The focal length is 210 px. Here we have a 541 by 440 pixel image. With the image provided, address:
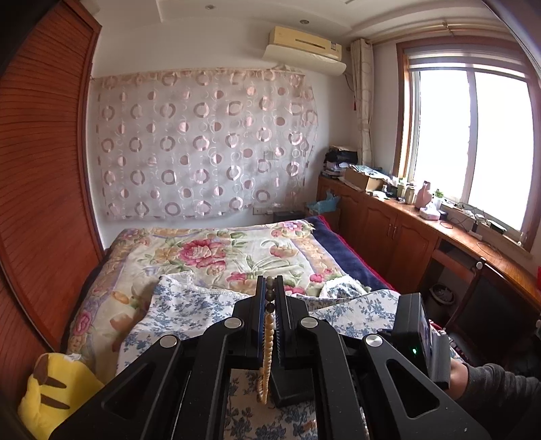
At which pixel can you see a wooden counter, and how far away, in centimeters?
[422,217], 120.3 centimeters

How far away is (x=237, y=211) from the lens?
2.162 metres

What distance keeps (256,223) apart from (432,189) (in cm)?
179.8

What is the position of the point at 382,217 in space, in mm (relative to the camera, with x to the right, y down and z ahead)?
(898, -102, 1495)

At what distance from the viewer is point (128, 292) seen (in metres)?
0.721

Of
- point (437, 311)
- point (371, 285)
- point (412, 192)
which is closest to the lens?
point (371, 285)

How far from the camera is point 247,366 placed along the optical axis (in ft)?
0.224

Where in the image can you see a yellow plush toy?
(50, 393)

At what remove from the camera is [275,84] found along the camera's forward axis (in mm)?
1695

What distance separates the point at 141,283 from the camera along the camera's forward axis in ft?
2.646

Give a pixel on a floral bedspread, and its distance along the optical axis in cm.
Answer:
(216, 254), 114.4 cm

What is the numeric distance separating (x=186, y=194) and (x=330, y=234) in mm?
1392

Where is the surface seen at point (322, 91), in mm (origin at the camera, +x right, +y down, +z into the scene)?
(572, -1520, 1858)

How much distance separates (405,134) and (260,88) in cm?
147.6

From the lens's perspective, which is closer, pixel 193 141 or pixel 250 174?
pixel 193 141

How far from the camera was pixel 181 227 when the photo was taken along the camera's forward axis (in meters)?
2.014

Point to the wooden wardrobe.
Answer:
(37,187)

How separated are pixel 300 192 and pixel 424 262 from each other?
1.481 meters

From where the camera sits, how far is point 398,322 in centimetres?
16.4

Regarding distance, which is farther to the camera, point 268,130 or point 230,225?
point 230,225

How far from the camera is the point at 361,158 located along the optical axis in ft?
6.430
